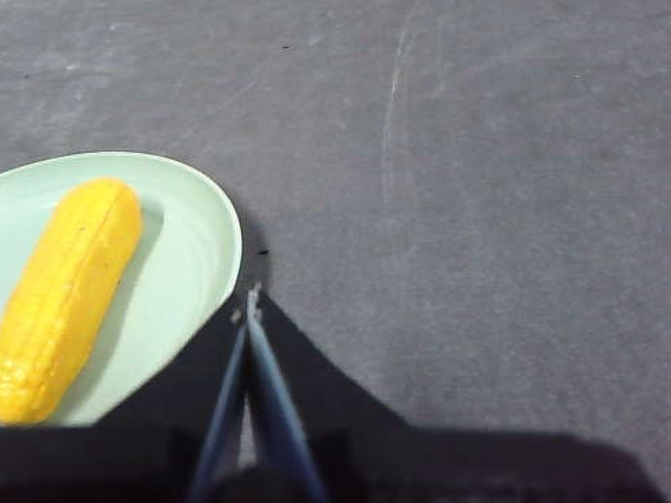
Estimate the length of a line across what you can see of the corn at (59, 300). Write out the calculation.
Physical span ≈ 3.9 cm
Edges: (18, 283), (101, 319)
Span in pixels = √((101 - 18)² + (319 - 283)²) = 90 px
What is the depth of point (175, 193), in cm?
34.3
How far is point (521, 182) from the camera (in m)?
0.326
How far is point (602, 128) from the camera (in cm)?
35.1
